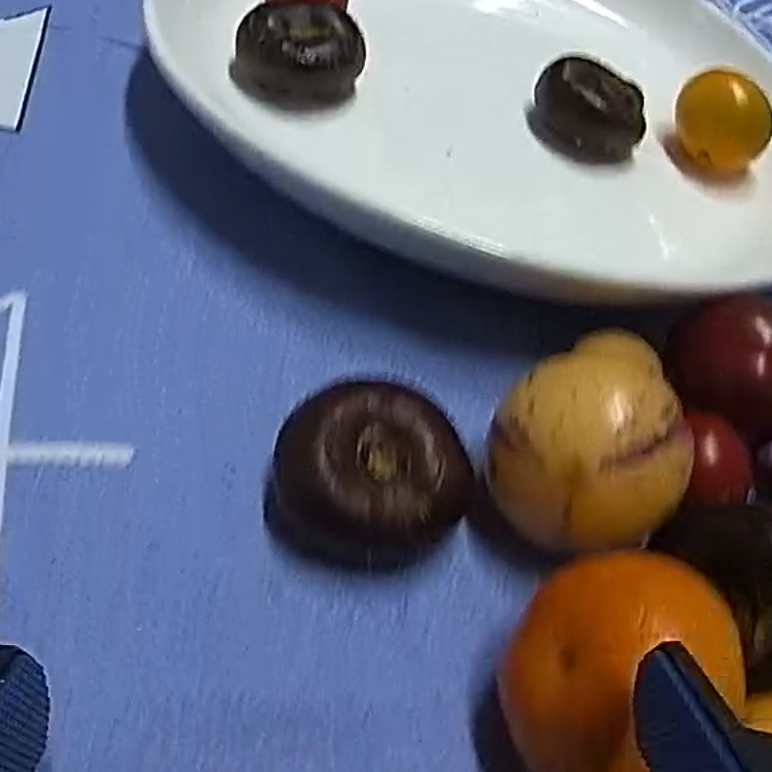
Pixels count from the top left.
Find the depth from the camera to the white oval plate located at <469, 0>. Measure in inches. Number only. 12.8
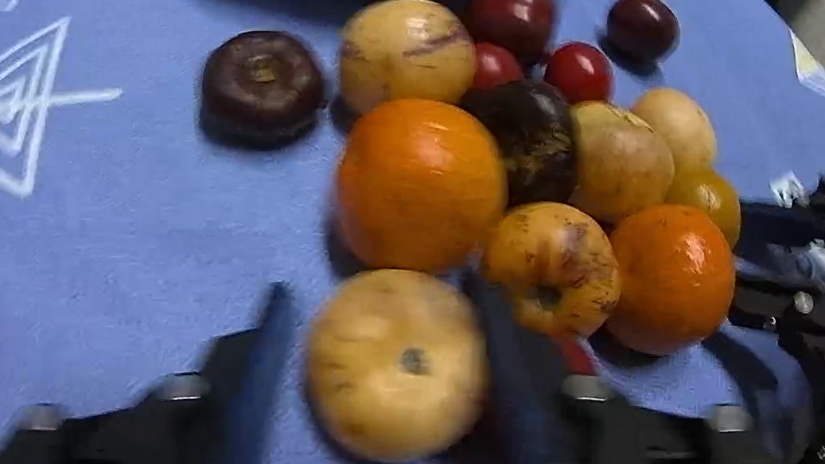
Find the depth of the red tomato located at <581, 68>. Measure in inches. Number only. 7.0
